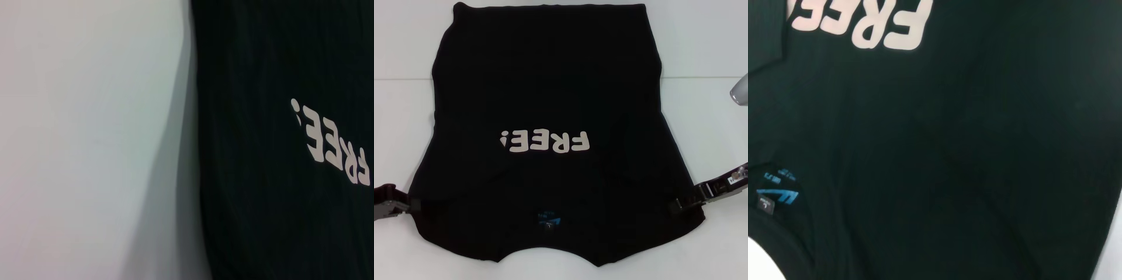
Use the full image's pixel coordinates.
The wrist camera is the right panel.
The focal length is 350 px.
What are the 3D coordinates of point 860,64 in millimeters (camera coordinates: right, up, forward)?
(-65, 64, 297)

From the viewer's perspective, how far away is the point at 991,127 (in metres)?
0.23

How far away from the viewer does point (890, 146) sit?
26.2cm

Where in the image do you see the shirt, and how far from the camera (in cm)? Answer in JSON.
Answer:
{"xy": [982, 146], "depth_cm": 23.2}

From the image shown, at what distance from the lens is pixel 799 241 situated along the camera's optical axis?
27.4cm

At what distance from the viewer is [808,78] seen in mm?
319

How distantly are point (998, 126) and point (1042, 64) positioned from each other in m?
0.05

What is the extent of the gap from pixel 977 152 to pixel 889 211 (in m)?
0.07

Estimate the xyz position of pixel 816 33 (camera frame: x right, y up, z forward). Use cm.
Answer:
(-11.3, 10.0, 33.0)

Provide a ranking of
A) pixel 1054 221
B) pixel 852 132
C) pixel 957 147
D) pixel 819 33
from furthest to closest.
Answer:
1. pixel 819 33
2. pixel 852 132
3. pixel 957 147
4. pixel 1054 221

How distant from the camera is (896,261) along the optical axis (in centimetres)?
23.6

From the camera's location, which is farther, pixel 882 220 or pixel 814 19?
pixel 814 19

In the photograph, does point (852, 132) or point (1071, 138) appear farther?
point (852, 132)

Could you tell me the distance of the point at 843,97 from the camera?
0.29m

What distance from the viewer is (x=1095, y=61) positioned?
0.709ft

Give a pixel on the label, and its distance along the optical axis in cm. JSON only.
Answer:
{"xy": [789, 196], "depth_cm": 29.1}

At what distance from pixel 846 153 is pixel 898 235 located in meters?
0.08

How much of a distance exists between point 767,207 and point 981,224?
0.606ft

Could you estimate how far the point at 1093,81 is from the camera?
0.21 m
